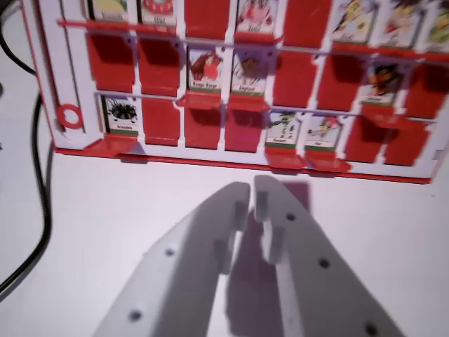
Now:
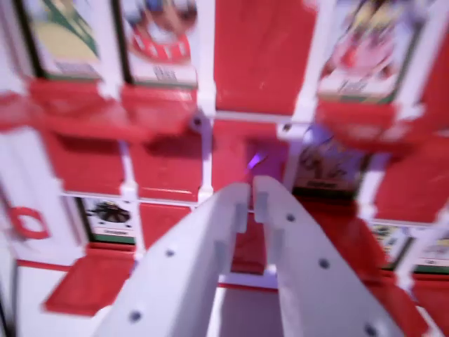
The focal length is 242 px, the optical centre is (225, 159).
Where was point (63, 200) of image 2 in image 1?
[95, 96]
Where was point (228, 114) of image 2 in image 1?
[191, 39]
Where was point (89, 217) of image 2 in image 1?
[108, 115]
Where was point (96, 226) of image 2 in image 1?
[112, 122]
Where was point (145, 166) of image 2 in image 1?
[147, 72]
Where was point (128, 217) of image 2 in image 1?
[133, 115]
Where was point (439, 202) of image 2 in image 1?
[305, 96]
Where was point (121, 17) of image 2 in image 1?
out of view
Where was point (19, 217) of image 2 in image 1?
[64, 111]
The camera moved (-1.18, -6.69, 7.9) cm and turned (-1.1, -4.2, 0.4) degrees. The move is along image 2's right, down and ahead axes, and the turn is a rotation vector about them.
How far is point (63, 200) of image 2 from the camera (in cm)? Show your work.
Match in image 1: (95, 96)
Lens distortion: small
With the camera's turn undone = (95, 96) rotated by (1.1, 4.2, -0.4) degrees = (116, 94)
Disparity in y = 94 − 200 = -106 px
Pixels from centre = 94 − 159 = -65 px
Depth = (focal length × move down − pixels from centre × move ahead) / disparity = (242 × (-6.69) − (-65) × 7.9) / (-106) = (-1618.98 − (-513.5)) / (-106) = -1105.48 / (-106) = 10.4 cm
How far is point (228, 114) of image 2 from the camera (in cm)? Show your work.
Match in image 1: (191, 39)
Lens distortion: small
With the camera's turn undone = (191, 39) rotated by (1.1, 4.2, -0.4) degrees = (208, 34)
Disparity in y = 34 − 114 = -80 px
Pixels from centre = 34 − 159 = -125 px
Depth = (focal length × move down − pixels from centre × move ahead) / disparity = (242 × (-6.69) − (-125) × 7.9) / (-80) = (-1618.98 − (-987.5)) / (-80) = -631.48 / (-80) = 7.9 cm
